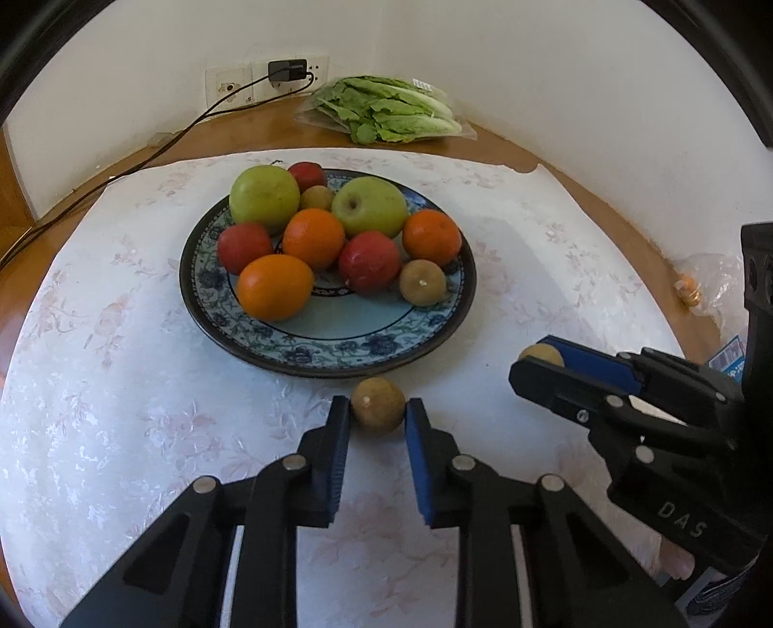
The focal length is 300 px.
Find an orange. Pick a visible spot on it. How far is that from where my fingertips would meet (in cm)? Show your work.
Where the fingertips would meet: at (374, 407), depth ≈ 13.1 cm
Orange: at (275, 286), depth ≈ 12.4 cm
Ahead = object depth − fingertip depth = 12.4 − 13.1 = -0.7 cm
Right of the fingertips ≈ -4.3 cm
Down from the fingertips ≈ -5.4 cm
Straight-line distance = √(ahead² + right² + down²) = √((-0.7)² + (-4.3)² + (-5.4)²) = 6.9 cm
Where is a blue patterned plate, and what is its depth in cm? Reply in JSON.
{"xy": [344, 334], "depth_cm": 14.6}
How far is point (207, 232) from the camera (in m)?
0.157
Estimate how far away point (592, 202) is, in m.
0.375
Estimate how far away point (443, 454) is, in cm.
8.4
